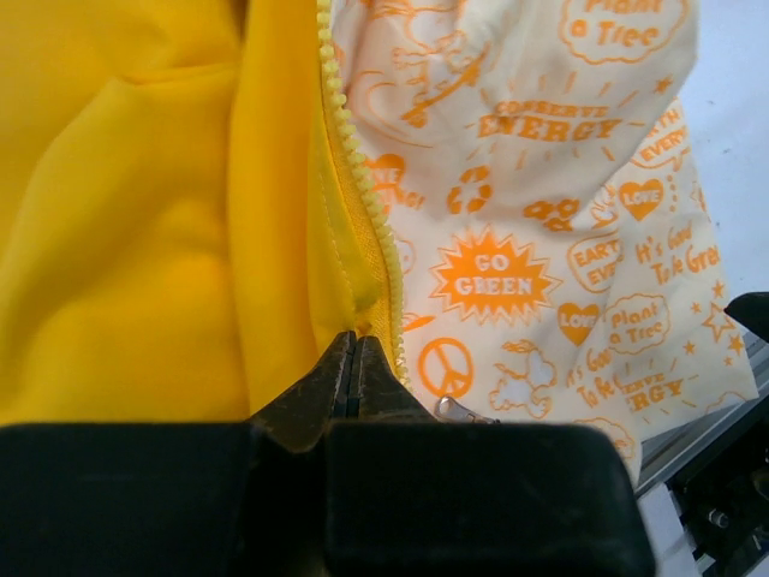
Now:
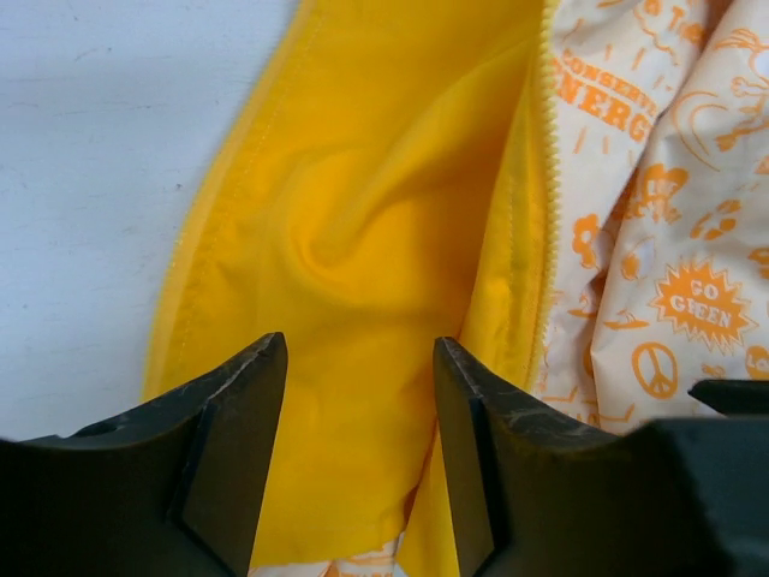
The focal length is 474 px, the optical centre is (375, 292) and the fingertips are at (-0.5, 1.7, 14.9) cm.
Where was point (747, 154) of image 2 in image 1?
[449, 123]
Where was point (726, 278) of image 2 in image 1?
[514, 242]
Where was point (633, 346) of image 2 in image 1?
[420, 348]
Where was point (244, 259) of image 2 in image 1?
out of view
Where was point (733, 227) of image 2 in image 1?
[492, 193]
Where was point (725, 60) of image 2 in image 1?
[381, 32]
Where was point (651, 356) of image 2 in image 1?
[439, 354]
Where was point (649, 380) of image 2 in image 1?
[439, 381]
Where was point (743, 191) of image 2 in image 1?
[480, 157]
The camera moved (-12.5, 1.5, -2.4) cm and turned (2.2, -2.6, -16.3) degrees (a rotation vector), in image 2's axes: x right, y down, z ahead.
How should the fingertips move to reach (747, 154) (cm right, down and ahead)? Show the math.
In image 1: (449, 123)
Lens distortion: small
Without the rotation = (449, 123) rotated by (-2.2, 2.6, 16.3) degrees = (512, 172)
Shift in x = 512 - 747 = -235 px
Pixels from centre = 512 - 375 = 137 px
Depth = (focal length * move right - pixels from centre * move ahead) / shift = (474 * (-12.5) - 137 * (-2.4)) / (-235) = (-5925 - (-328.8)) / (-235) = -5596.2 / (-235) = 23.8 cm
Right of the camera: about 19.0 cm
Down from the camera: about -7.1 cm
Offset = (right, down, depth) - fingertips = (19.0, -7.1, 23.8) - (-0.5, 1.7, 14.9) = (19.5, -8.8, 8.9) cm
Between the fingers? no
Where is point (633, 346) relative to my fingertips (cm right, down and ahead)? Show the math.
In image 1: (420, 348)
Lens distortion: small
Without the rotation = (420, 348) rotated by (-2.2, 2.6, 16.3) degrees = (422, 380)
Shift in x = 422 - 633 = -211 px
Pixels from centre = 422 - 375 = 47 px
Depth = (focal length * move right - pixels from centre * move ahead) / shift = (474 * (-12.5) - 47 * (-2.4)) / (-211) = (-5925 - (-112.8)) / (-211) = -5812.2 / (-211) = 27.5 cm
Right of the camera: about 15.2 cm
Down from the camera: about 3.2 cm
Offset = (right, down, depth) - fingertips = (15.2, 3.2, 27.5) - (-0.5, 1.7, 14.9) = (15.7, 1.5, 12.6) cm
Between the fingers? no
